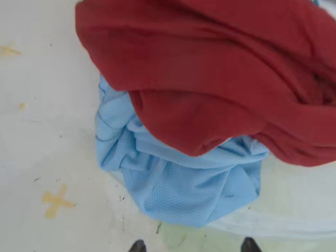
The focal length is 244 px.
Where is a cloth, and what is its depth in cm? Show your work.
Location: (186, 187)
Opposite edges: (95, 133), (254, 200)
Size in the image = sqrt((254 - 95)^2 + (200 - 133)^2) = 173 px
Real size: about 13.4 cm
Distance = focal length * real size / size in the image = 244 * 13.4 / 173 = 18.9 cm
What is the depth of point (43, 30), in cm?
23.2
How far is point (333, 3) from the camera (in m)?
0.231
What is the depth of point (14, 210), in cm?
17.9
